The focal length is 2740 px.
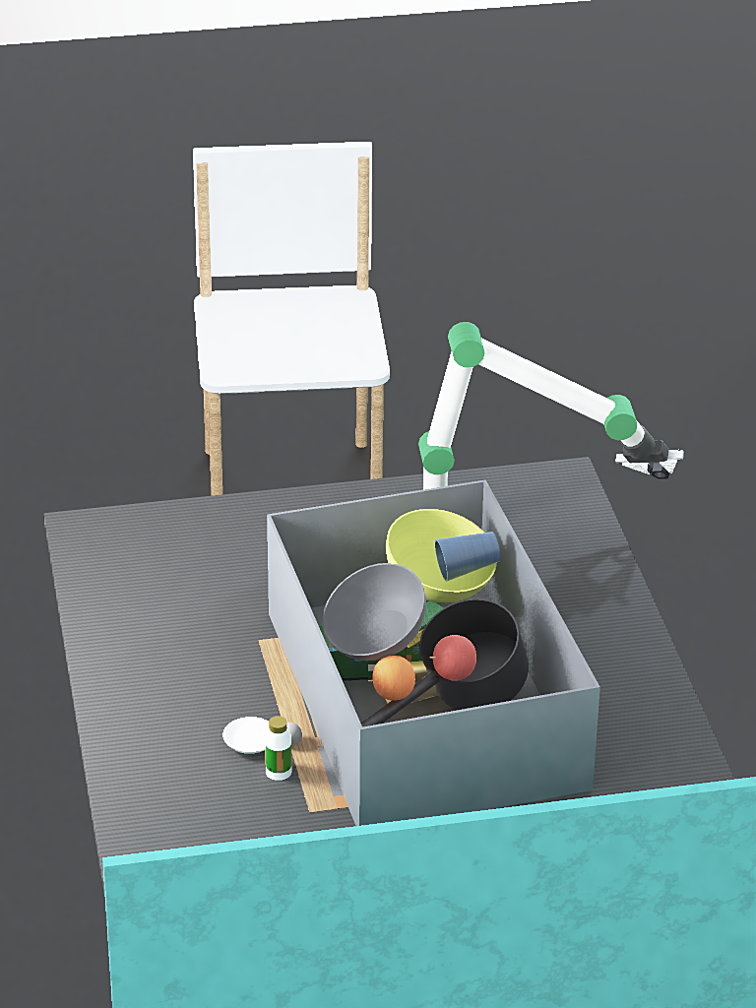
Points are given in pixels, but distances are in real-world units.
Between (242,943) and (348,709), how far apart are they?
414mm

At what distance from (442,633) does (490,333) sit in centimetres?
279.6

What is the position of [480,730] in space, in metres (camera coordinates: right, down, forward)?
(0.164, 0.363, 4.379)

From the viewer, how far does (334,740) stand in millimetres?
4513

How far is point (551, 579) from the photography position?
499.4cm

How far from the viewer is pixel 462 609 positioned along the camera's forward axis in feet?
15.211

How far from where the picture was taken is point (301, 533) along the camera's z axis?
4.812m

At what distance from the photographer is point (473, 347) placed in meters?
4.831

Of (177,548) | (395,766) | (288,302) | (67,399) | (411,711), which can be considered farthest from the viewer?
(67,399)

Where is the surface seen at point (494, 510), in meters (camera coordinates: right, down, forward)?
(0.205, 0.011, 4.820)

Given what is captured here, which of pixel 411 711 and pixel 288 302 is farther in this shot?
pixel 288 302

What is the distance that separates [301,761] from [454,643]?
0.331 metres

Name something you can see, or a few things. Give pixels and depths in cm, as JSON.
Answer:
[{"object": "bowl", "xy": [421, 557], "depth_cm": 482.0}]

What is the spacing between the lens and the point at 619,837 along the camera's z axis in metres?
4.231

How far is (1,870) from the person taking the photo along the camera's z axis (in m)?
5.642

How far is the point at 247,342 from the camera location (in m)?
6.448

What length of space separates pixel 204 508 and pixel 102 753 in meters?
0.719

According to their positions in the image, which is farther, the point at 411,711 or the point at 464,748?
the point at 411,711
